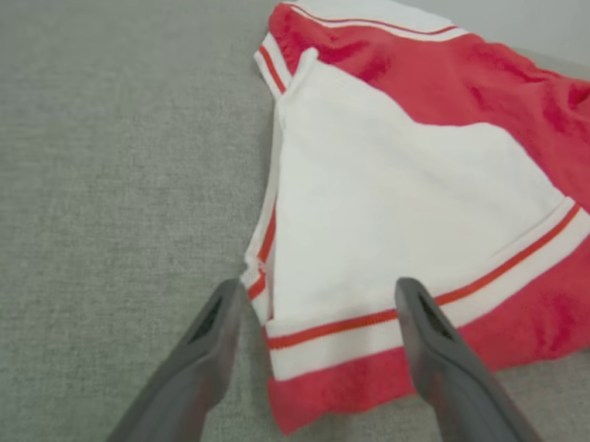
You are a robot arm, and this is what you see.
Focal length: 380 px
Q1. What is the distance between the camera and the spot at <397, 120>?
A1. 17.1 cm.

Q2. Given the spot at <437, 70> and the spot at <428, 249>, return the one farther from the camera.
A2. The spot at <437, 70>.

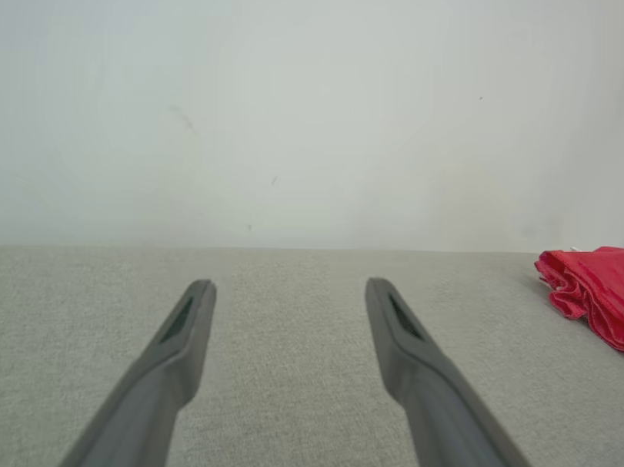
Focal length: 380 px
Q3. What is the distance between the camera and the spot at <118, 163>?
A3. 52.1 cm.

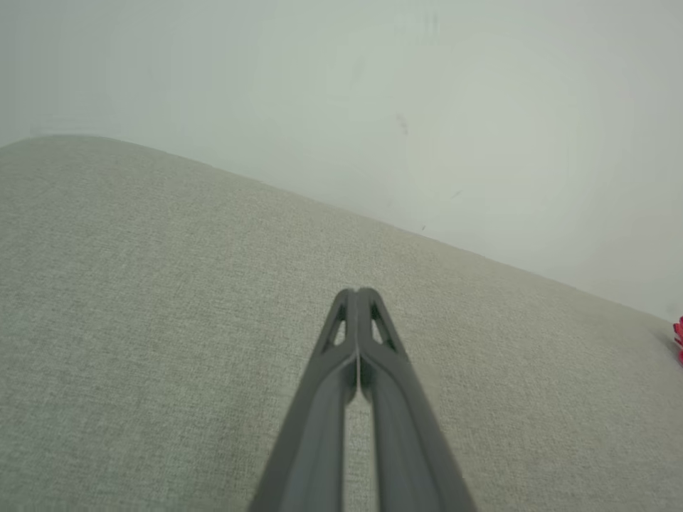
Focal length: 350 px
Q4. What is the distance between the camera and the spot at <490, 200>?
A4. 69.6 cm.

